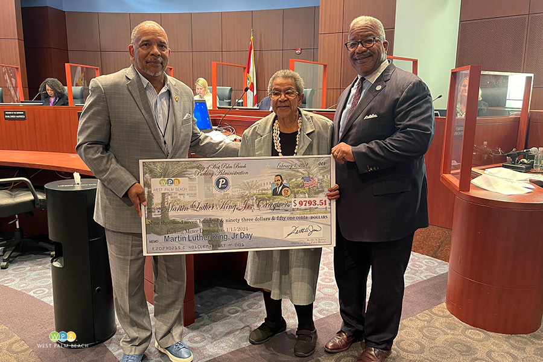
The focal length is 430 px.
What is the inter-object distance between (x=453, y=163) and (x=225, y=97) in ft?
19.0

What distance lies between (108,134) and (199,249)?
617 millimetres

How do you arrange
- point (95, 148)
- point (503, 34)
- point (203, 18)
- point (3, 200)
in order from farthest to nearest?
point (203, 18), point (503, 34), point (3, 200), point (95, 148)

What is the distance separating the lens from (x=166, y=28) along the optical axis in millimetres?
10258

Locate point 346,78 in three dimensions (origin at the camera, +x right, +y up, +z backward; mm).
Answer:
(1371, 1877, -7789)

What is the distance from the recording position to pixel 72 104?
5699 millimetres

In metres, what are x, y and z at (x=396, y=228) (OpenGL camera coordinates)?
(0.54, -0.21, -1.86)

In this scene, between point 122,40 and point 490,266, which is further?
point 122,40

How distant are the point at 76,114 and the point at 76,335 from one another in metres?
2.63

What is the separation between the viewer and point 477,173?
282cm

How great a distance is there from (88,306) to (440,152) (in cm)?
281

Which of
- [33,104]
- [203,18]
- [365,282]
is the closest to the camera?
[365,282]

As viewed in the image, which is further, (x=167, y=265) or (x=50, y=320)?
(x=50, y=320)

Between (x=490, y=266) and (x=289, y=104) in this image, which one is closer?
(x=289, y=104)

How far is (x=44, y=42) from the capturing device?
32.4 feet

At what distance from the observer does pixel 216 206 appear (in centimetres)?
184

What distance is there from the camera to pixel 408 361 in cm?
207

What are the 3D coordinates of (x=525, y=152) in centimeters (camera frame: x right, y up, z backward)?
(204, 23, -342)

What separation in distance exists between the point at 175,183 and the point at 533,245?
192cm

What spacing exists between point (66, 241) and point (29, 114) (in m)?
2.68

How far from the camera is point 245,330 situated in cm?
239

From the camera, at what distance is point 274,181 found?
1.84 metres

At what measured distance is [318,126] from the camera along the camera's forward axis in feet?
6.41
